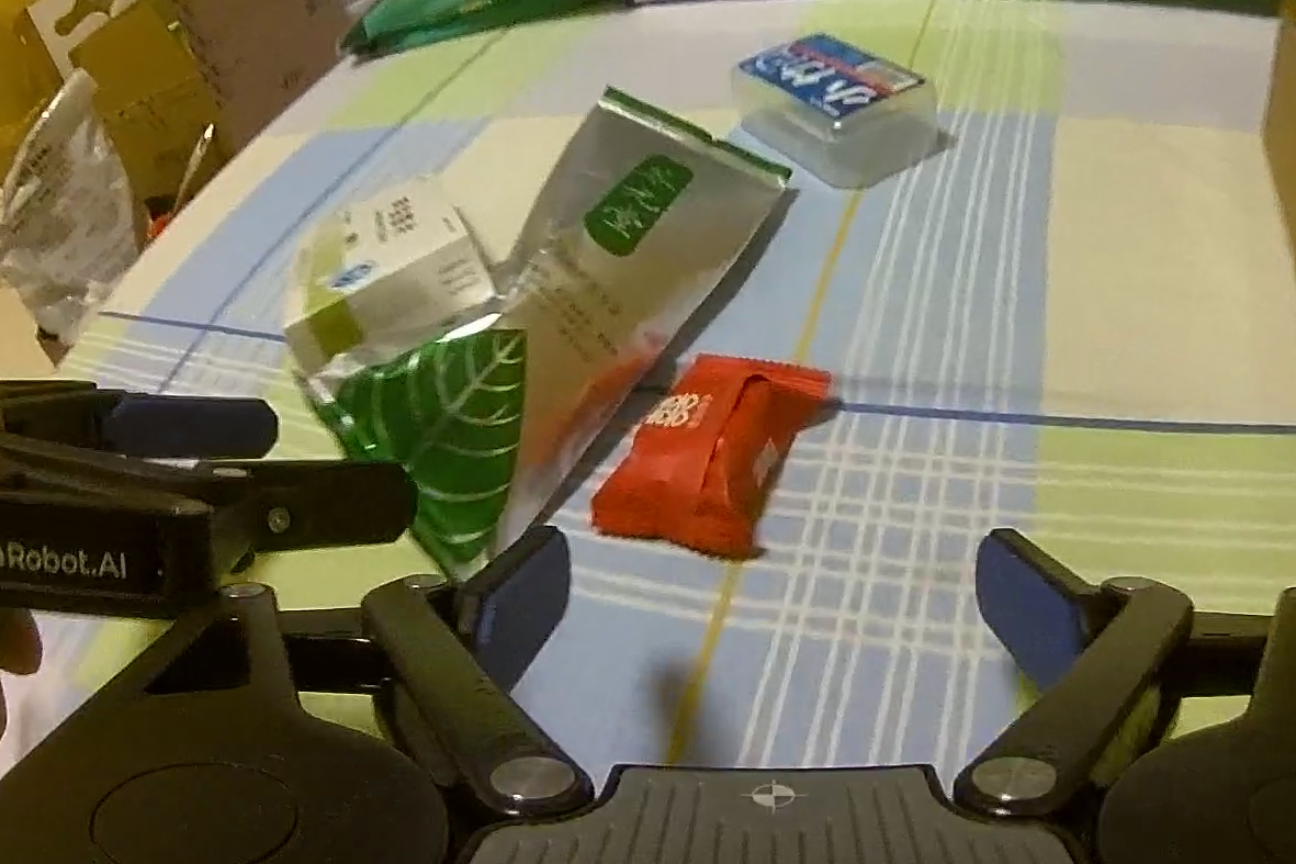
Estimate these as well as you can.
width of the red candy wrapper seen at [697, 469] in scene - 0.039 m.
